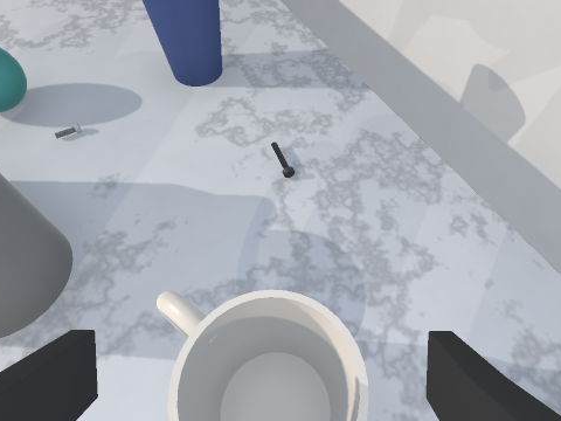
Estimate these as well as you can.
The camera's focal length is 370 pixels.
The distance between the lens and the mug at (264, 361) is 216 mm.
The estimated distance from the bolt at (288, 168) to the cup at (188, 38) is 140 mm.
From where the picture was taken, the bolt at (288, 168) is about 288 mm away.
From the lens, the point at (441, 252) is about 257 mm away.
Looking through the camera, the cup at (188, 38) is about 310 mm away.
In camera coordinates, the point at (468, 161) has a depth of 493 mm.
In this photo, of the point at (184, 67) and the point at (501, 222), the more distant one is the point at (184, 67).
